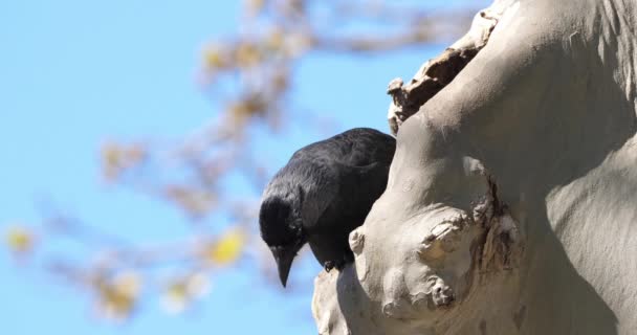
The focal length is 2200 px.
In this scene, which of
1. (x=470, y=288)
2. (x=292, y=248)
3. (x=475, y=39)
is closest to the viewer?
(x=470, y=288)

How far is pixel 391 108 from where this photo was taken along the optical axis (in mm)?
7922

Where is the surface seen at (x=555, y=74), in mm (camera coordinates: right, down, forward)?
(693, -271, 6414)

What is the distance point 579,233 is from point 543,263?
0.13 metres

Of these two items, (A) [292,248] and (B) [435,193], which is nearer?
(B) [435,193]

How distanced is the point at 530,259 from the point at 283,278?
2.74 meters

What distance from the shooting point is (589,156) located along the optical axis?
6.27 m

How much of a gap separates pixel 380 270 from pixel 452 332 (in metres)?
0.26

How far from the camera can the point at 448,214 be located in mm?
5949

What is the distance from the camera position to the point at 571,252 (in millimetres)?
6164

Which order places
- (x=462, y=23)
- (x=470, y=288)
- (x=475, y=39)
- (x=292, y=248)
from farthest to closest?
(x=462, y=23) > (x=292, y=248) > (x=475, y=39) > (x=470, y=288)

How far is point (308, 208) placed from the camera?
8.89 meters

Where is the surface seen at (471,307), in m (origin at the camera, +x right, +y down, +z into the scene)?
(0.42, 0.39, 6.06)

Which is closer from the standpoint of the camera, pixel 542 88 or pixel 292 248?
pixel 542 88

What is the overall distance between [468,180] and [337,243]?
2453 mm

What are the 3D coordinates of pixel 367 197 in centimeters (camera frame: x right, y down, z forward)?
(19, 12, 873)

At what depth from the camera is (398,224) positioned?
6.08m

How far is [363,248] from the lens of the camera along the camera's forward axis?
20.5 ft

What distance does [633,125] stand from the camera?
626cm

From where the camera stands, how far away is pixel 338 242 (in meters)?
8.59

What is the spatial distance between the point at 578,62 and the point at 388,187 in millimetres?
667

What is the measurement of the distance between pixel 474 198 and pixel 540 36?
64 cm

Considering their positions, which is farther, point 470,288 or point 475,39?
point 475,39
